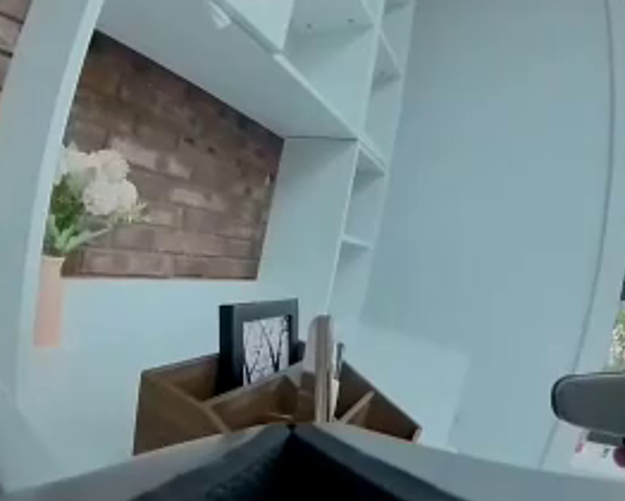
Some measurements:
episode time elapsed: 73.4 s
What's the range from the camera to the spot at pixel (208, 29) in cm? 47.6 centimetres
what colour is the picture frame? black
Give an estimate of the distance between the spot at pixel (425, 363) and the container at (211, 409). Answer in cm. 76.1 centimetres
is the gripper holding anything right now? can't tell from this view
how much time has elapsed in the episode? 73.4 s
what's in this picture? A tilted view of white shelving with a brick-patterned back panel, white flowers in a pinkish vase, and a wooden organizer holding a black picture frame.
